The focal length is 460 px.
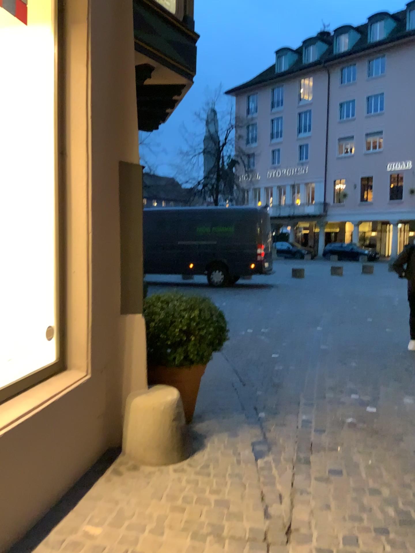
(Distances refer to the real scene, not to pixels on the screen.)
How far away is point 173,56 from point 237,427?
3.40m

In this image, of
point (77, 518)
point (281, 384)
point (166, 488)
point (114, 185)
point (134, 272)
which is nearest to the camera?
point (77, 518)

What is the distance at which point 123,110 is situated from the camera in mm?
2879

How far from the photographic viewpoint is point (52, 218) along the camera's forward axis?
259cm

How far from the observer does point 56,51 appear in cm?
253

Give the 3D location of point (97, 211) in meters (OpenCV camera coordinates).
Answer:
(-0.65, -0.35, 2.74)

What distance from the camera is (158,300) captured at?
3500 millimetres

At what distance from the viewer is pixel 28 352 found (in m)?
2.66

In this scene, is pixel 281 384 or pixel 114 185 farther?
pixel 281 384

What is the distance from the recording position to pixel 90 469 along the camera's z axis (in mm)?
2748

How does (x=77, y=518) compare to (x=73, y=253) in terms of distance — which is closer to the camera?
(x=77, y=518)

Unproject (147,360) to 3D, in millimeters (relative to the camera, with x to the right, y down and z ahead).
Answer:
(-444, 673, 3434)

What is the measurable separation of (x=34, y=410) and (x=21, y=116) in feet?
5.26

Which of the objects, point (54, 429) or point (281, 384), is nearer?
point (54, 429)

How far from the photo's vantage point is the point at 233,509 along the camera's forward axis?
2400mm

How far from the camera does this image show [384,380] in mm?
4648

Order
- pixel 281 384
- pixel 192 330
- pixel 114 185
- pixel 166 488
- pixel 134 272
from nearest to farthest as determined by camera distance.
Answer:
1. pixel 166 488
2. pixel 114 185
3. pixel 134 272
4. pixel 192 330
5. pixel 281 384

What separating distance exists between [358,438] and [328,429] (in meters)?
0.24

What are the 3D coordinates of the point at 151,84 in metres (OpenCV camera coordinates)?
(-0.55, -1.84, 4.55)

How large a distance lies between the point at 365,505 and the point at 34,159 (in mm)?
2604

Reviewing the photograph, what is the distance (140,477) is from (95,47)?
8.16ft

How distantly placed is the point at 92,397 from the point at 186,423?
69 cm

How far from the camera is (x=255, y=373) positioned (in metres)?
4.89
